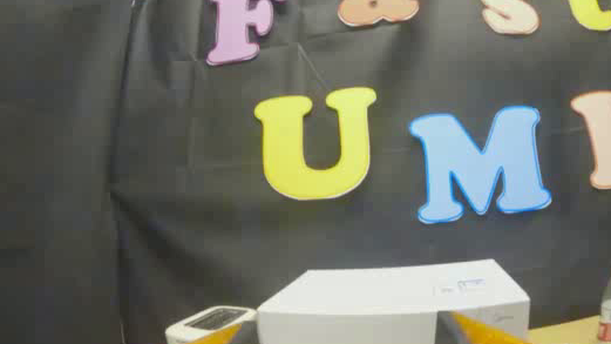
Of pixel column 291, row 157 and the closed microwave at column 394, row 332, the one with the larger depth is pixel column 291, row 157.
A straight line from pixel column 291, row 278 to the closed microwave at column 394, row 332 would be 52 cm long.
Measured from the camera, the closer of pixel column 291, row 278 and pixel column 250, row 26 is pixel column 291, row 278.
Pixel column 59, row 20 sits 96 cm from the camera.
The estimated distance from pixel column 250, row 26 to pixel column 59, row 20 is 70 cm.
As far as I can tell, pixel column 106, row 249 is 106 cm from the camera.
